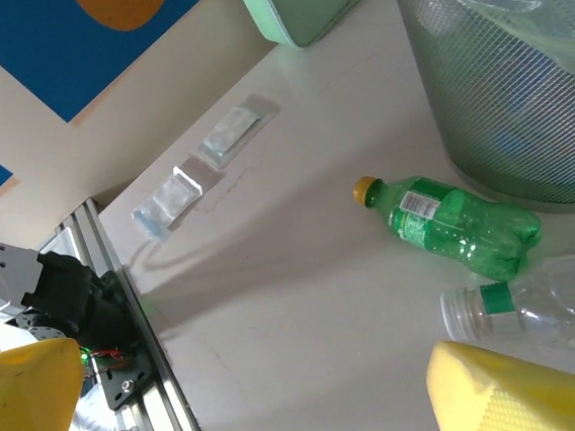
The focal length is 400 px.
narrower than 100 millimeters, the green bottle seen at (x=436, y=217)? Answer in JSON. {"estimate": true}
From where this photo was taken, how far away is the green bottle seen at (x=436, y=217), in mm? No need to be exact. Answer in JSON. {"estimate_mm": 329}
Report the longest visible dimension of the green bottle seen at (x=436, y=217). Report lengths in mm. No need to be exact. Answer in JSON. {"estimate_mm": 155}
